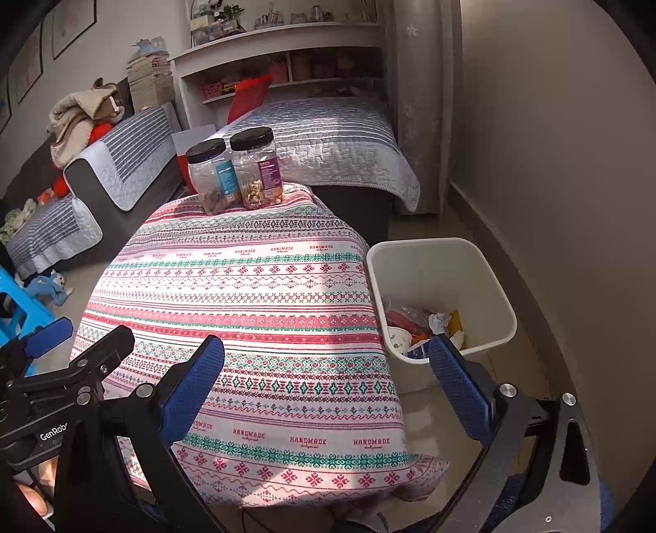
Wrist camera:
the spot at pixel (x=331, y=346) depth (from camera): 32.2 centimetres
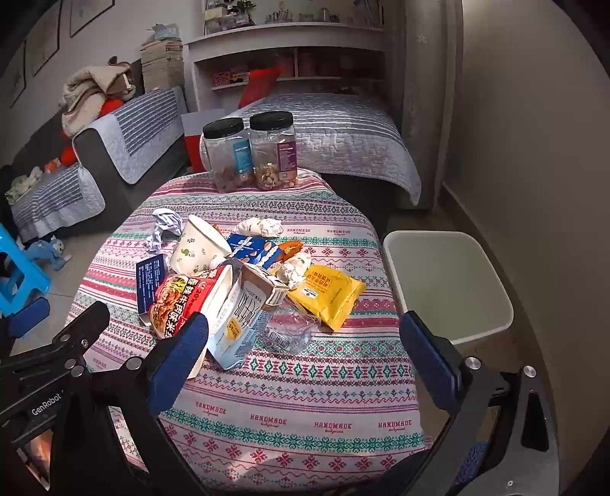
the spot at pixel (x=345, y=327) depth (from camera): 29.4 centimetres
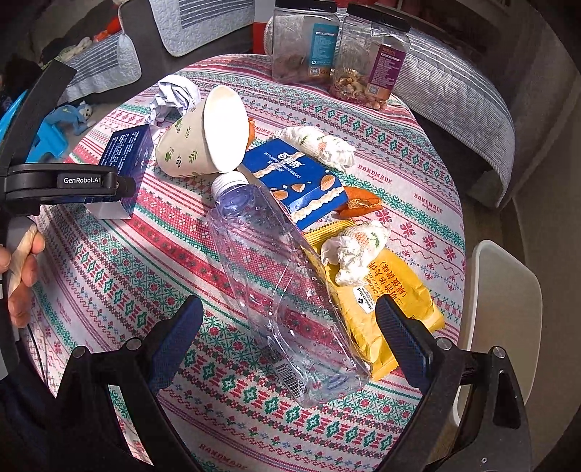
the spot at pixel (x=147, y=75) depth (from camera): 54.1 centimetres
